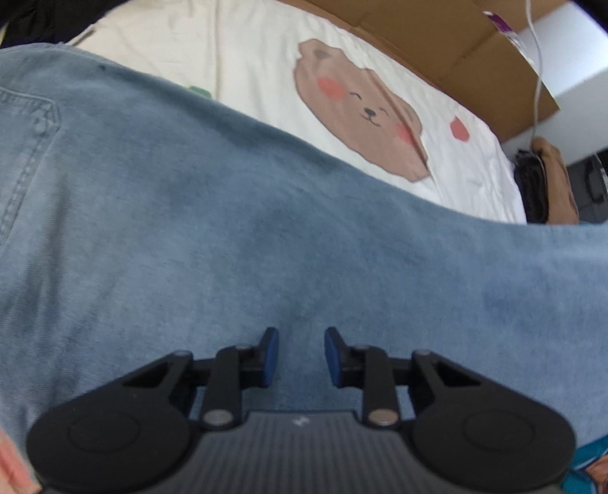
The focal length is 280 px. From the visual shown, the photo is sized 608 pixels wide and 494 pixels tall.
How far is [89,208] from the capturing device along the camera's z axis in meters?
0.14

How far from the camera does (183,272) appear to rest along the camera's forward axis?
0.17 metres

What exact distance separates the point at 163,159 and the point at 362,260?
0.17 meters

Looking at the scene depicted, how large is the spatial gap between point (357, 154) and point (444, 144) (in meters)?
0.21

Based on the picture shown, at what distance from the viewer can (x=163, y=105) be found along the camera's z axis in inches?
6.81

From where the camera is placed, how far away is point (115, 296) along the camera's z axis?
142mm

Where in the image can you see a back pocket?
[27, 152]

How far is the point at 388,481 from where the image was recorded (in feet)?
0.13

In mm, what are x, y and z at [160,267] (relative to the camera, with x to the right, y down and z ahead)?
(-86, 0, 159)

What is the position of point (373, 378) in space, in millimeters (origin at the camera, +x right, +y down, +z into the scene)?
(22, 34, 80)

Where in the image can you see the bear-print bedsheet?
(357, 106)

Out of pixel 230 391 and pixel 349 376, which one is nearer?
pixel 230 391

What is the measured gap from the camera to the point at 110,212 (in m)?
0.15

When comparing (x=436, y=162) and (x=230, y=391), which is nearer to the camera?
(x=230, y=391)

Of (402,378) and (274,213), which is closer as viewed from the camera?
(402,378)

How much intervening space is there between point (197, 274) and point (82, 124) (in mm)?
144

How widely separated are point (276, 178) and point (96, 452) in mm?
210

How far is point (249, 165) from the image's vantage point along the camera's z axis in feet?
0.68

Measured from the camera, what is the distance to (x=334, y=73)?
29.1 centimetres
